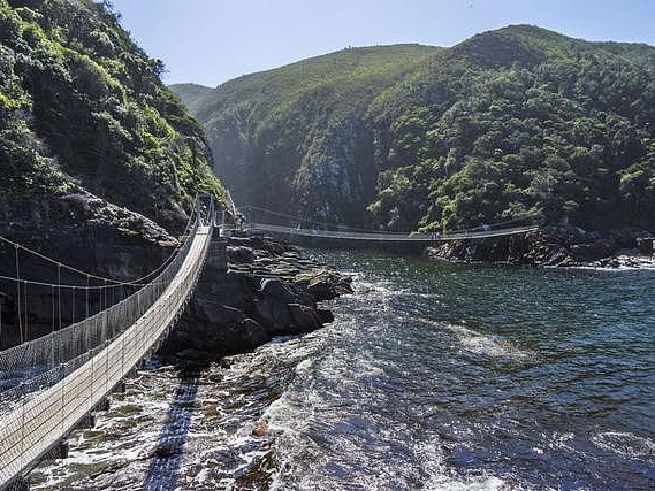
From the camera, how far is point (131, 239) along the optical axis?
27911mm

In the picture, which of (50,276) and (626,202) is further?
(626,202)

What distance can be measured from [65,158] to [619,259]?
50942 millimetres

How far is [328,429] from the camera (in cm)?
1549

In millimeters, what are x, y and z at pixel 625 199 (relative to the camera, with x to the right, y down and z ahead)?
(35386, -5461, 62789)

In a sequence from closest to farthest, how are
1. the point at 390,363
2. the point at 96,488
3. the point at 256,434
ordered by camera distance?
the point at 96,488
the point at 256,434
the point at 390,363

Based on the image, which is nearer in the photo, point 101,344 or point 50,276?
point 101,344

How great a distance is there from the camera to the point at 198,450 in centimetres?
1427

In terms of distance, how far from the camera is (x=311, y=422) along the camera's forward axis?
15.9 meters

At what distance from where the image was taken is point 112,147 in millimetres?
37265

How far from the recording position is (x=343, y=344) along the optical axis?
24704 mm

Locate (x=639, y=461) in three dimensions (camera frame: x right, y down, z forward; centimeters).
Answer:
(795, 551, 1348)

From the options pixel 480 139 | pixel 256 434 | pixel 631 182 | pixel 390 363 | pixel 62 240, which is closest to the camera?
pixel 256 434

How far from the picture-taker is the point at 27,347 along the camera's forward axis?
41.0 feet

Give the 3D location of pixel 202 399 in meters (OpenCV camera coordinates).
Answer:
(-4.28, 5.26, 18.01)

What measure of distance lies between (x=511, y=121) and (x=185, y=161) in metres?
50.2

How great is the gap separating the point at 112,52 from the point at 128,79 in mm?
3214

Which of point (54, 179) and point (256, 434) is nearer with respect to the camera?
point (256, 434)

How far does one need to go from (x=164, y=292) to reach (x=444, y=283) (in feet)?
85.9

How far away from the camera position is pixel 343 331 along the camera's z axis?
1070 inches

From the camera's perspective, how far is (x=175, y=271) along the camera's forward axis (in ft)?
84.4

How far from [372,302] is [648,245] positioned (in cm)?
3670

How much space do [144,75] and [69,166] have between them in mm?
27755
